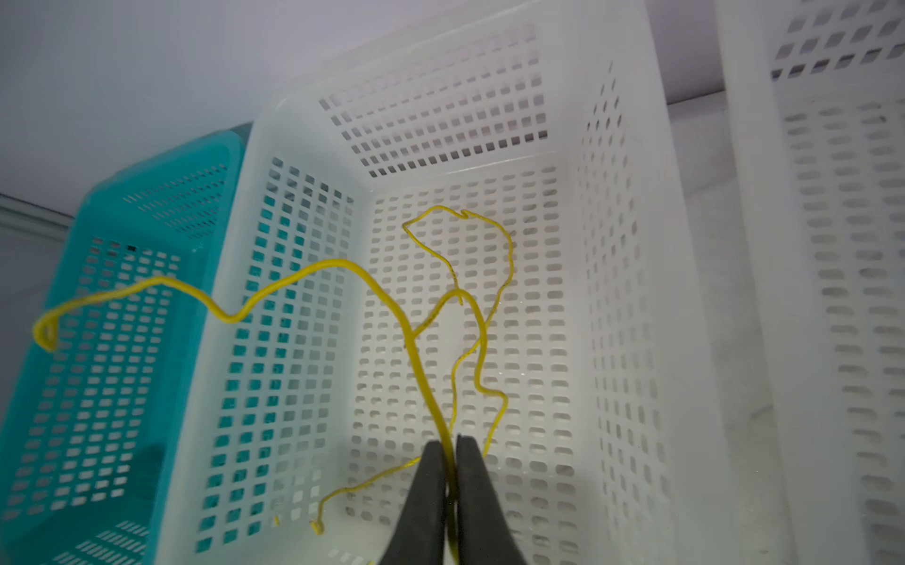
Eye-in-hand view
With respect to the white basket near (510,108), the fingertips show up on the left side of the frame.
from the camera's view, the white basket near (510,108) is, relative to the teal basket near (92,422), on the right.
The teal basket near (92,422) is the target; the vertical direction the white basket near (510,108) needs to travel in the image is down.
